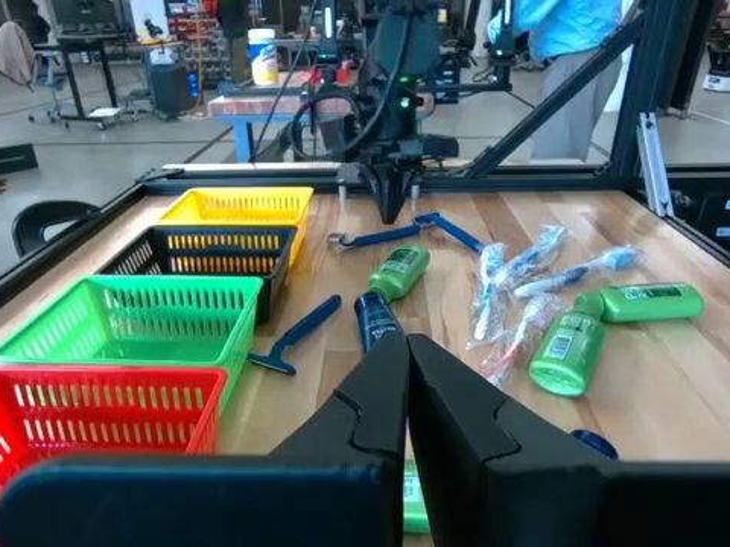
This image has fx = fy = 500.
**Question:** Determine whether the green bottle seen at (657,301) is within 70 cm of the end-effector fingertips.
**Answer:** yes

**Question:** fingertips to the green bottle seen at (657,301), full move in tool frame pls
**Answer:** 23.8 cm to the right, then 10.2 cm down, then 28.1 cm forward

